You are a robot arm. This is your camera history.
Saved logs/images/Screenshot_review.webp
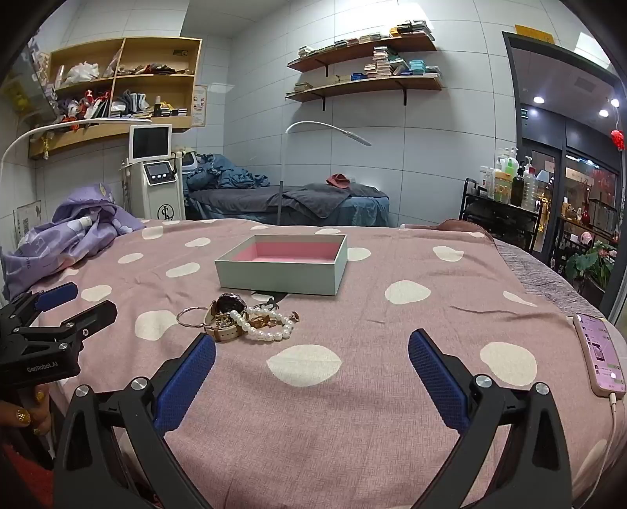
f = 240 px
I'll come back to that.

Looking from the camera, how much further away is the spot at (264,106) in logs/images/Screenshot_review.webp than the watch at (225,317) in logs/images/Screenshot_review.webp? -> From the camera, the spot at (264,106) in logs/images/Screenshot_review.webp is more distant than the watch at (225,317) in logs/images/Screenshot_review.webp by 1805 mm.
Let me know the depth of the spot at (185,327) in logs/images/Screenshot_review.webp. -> The estimated depth of the spot at (185,327) in logs/images/Screenshot_review.webp from the camera is 265 mm.
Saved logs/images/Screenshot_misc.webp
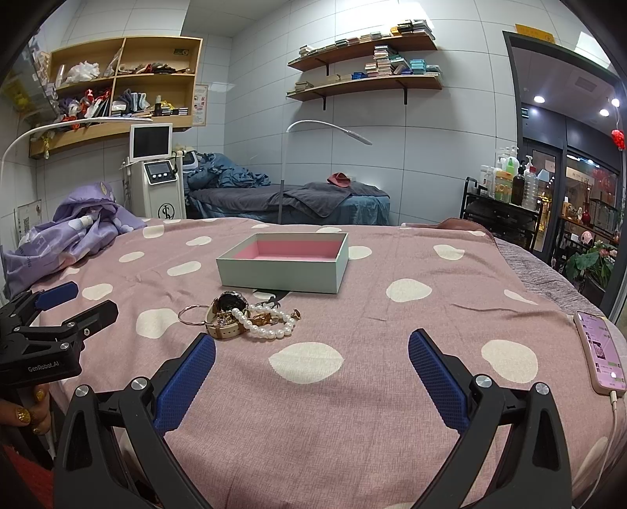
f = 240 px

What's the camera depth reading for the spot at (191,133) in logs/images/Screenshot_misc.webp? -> The estimated depth of the spot at (191,133) in logs/images/Screenshot_misc.webp from the camera is 2376 mm.
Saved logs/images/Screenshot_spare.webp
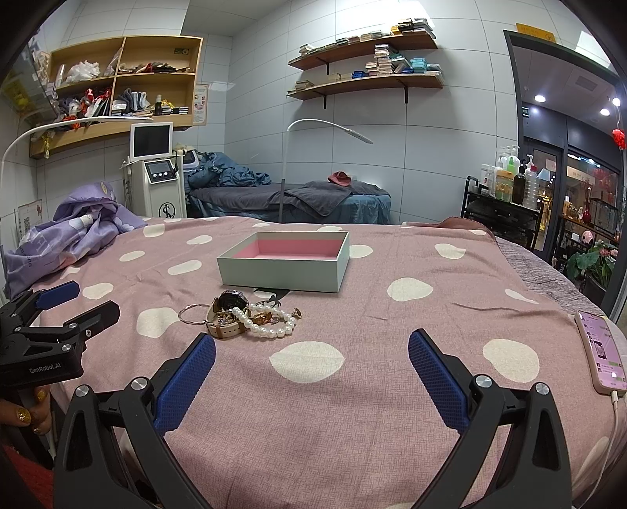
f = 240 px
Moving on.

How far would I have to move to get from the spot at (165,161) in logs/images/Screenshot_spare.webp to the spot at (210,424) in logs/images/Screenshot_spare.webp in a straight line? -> The distance of the spot at (165,161) in logs/images/Screenshot_spare.webp from the spot at (210,424) in logs/images/Screenshot_spare.webp is about 1808 mm.
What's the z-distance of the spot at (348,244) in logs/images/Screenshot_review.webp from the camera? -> The spot at (348,244) in logs/images/Screenshot_review.webp appears at a camera distance of 549 mm.
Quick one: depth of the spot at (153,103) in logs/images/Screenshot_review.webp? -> The distance from the camera to the spot at (153,103) in logs/images/Screenshot_review.webp is 1299 mm.
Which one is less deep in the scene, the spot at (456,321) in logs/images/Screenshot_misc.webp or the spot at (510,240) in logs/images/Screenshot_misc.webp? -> Of the spot at (456,321) in logs/images/Screenshot_misc.webp and the spot at (510,240) in logs/images/Screenshot_misc.webp, the shallower in depth is the spot at (456,321) in logs/images/Screenshot_misc.webp.
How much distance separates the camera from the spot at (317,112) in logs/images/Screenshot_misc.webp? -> Measured from the camera, the spot at (317,112) in logs/images/Screenshot_misc.webp is 1710 mm away.
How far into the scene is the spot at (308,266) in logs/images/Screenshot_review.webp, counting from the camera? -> The distance from the camera to the spot at (308,266) in logs/images/Screenshot_review.webp is 336 mm.
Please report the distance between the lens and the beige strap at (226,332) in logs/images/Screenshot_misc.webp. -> The beige strap at (226,332) in logs/images/Screenshot_misc.webp lies at roughly 252 mm from the camera.
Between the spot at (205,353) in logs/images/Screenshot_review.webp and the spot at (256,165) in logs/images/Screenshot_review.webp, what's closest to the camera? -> In the depth comparison of the spot at (205,353) in logs/images/Screenshot_review.webp and the spot at (256,165) in logs/images/Screenshot_review.webp, the closer one is the spot at (205,353) in logs/images/Screenshot_review.webp.
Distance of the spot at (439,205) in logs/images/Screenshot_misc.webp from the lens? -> The spot at (439,205) in logs/images/Screenshot_misc.webp sits 1325 mm from the camera.
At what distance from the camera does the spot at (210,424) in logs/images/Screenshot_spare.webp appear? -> In camera coordinates, the spot at (210,424) in logs/images/Screenshot_spare.webp has a depth of 142 mm.
